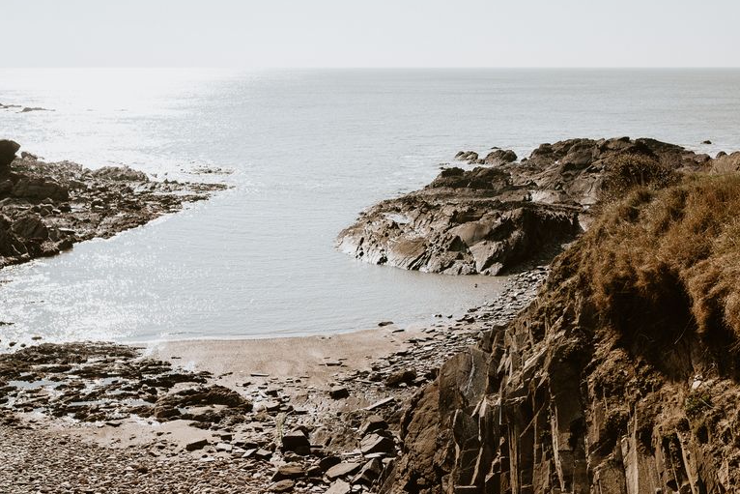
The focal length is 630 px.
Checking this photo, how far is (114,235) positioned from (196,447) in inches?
1302

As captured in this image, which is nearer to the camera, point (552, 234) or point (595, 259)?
point (595, 259)

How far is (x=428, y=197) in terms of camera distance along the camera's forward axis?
5221cm

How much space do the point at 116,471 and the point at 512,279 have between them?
23697mm

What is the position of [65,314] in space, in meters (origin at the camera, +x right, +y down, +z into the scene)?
(-15.87, 3.53, 33.39)

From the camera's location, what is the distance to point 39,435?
21.3 metres

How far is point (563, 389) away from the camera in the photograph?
13288 millimetres

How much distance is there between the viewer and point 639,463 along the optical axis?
10995mm

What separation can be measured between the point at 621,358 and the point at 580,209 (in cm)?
3593

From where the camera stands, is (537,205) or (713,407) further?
(537,205)

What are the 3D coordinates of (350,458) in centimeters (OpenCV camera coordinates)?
(-57, 614, 1835)

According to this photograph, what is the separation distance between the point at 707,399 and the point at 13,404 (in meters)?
23.2

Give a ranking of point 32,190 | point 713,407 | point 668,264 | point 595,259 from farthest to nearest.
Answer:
point 32,190
point 595,259
point 668,264
point 713,407

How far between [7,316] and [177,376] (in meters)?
12.8

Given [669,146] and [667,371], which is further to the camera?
[669,146]

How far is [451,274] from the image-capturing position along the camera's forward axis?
38036mm

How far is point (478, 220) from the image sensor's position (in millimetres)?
41984

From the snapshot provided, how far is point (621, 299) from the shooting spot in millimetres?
13098

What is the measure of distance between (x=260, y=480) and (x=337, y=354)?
33.3ft

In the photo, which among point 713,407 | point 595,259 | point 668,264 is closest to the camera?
point 713,407

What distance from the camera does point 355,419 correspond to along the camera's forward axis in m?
20.9

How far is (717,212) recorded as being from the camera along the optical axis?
1273 cm

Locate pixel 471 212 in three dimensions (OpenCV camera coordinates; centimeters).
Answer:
(711, -242, 4386)
